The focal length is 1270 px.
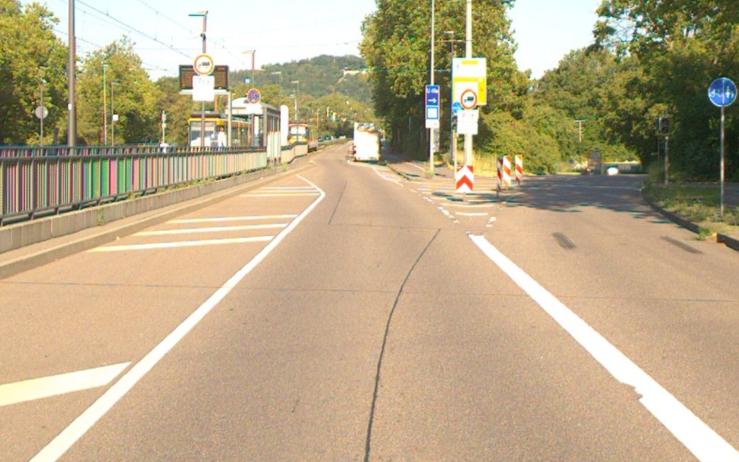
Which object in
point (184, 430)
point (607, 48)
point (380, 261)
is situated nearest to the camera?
point (184, 430)

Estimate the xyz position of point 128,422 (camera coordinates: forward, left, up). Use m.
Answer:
(7.22, 1.35, -1.02)

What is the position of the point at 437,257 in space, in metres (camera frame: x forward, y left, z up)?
(18.54, -0.99, -0.37)

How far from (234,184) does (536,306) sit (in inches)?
1133

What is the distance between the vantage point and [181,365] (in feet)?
29.8

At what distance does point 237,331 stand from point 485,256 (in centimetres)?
881

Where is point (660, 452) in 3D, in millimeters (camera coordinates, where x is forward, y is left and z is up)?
(6787, -1546, -1120)

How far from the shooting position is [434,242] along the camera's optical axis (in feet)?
71.1

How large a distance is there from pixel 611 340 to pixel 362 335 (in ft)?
6.77

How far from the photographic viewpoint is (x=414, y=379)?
8584 millimetres

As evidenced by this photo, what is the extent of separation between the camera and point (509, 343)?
33.6 feet

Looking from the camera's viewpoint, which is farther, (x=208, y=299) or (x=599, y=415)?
(x=208, y=299)

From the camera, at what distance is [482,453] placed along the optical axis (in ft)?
21.7

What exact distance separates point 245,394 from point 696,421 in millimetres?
2744

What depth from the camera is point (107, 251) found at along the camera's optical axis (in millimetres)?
18383

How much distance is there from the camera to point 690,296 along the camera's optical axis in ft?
46.1

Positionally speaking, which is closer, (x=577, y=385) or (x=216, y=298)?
(x=577, y=385)

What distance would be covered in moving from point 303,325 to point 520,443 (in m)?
4.55

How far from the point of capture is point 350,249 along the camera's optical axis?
1978 cm

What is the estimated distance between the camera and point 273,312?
11964 millimetres

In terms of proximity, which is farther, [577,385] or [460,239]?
[460,239]

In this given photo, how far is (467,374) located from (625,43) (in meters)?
65.1

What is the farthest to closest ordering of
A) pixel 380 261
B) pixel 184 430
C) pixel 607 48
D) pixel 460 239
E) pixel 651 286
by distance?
pixel 607 48 → pixel 460 239 → pixel 380 261 → pixel 651 286 → pixel 184 430
